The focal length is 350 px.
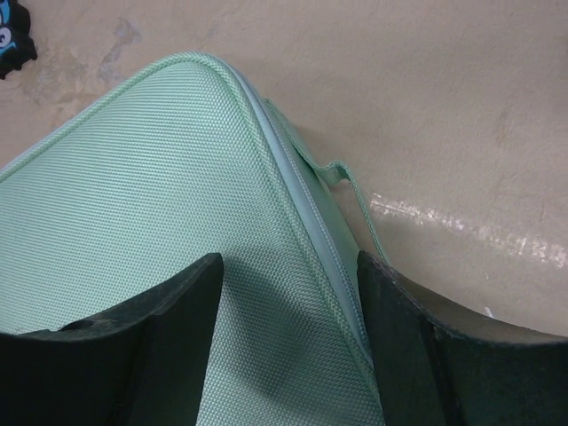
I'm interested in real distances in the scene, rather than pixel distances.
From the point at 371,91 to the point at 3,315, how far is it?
0.26m

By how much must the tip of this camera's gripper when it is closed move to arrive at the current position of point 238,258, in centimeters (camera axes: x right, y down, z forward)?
(-2.1, -0.1, 0.0)

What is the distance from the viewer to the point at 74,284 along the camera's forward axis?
17.3cm

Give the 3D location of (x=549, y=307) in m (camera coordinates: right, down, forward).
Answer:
(0.153, 0.053, 0.204)

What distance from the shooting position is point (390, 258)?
0.23 meters

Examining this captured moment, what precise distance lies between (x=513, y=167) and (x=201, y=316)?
0.20 meters

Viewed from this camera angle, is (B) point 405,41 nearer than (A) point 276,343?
No

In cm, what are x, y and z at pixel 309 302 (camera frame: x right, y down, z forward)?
(0.7, 3.3, 13.8)

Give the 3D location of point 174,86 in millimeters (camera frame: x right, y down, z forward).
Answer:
(-56, -63, 165)

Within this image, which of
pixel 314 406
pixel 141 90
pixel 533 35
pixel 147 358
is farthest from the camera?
pixel 533 35

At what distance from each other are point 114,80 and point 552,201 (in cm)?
33.9

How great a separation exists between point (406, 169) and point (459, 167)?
1.26 inches

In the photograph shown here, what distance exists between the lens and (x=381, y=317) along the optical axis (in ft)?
0.36

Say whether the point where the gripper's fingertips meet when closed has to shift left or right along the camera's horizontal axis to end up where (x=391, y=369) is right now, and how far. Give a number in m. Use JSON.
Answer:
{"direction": "right", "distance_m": 0.030}

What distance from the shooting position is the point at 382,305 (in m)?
0.11

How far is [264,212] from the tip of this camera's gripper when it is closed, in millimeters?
23

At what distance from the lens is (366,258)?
133 mm

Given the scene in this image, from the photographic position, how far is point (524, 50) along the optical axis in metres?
0.21

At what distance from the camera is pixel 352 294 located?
13.7cm

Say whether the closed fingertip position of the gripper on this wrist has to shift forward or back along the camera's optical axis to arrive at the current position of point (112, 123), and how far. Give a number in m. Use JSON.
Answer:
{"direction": "forward", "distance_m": 0.026}

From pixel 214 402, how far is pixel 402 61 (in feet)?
0.75

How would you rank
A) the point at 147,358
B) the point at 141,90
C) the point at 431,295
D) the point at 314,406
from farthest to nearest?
1. the point at 141,90
2. the point at 314,406
3. the point at 431,295
4. the point at 147,358

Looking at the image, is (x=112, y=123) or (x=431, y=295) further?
(x=112, y=123)

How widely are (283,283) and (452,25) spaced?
0.671ft

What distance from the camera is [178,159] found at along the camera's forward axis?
16.1 centimetres

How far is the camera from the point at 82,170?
178 mm

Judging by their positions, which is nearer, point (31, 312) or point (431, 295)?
point (431, 295)
